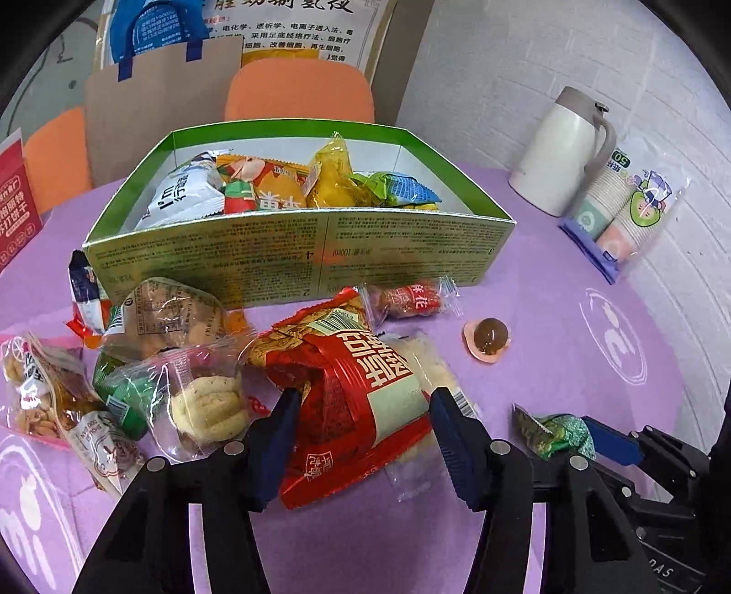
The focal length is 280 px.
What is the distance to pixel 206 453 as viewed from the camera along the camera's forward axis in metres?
0.09

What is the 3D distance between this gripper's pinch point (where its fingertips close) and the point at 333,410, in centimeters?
3.8

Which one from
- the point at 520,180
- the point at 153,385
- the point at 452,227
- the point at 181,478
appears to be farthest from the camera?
the point at 520,180

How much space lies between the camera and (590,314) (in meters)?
0.26

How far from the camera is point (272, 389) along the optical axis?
0.14 m

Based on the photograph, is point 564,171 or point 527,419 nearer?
point 527,419

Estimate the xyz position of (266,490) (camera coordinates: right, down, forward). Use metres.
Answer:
(-0.028, 0.048, 0.065)

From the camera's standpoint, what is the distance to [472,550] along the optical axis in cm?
10.3

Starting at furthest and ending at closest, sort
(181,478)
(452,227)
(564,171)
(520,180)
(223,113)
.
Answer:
(223,113) > (520,180) > (564,171) > (452,227) > (181,478)

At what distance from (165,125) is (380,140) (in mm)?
571

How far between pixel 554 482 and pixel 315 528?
10.1 cm

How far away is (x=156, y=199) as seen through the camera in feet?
0.46

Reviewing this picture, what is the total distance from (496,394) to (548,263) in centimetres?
22.7

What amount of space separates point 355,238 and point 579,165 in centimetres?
47.5

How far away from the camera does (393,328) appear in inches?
7.13

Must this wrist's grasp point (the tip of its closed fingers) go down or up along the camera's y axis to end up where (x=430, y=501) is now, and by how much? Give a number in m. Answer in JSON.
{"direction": "down", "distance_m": 0.057}

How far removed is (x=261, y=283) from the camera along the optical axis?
0.15 m

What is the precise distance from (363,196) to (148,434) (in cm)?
19.9

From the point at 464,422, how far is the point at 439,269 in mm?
129

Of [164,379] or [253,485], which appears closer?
[253,485]

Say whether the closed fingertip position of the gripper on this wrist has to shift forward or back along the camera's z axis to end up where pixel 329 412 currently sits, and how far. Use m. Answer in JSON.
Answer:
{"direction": "back", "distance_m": 0.036}

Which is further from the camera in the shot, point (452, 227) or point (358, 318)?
point (452, 227)

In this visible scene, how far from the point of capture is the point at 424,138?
784 mm

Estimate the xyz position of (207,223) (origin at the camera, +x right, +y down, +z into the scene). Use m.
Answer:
(-0.074, -0.045, 0.110)

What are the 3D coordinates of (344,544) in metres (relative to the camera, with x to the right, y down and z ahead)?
(-0.010, 0.103, 0.099)

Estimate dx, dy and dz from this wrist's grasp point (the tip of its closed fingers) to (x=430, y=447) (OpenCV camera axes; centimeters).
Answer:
(3.4, 3.2, 0.6)

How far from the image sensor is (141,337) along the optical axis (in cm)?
9.1
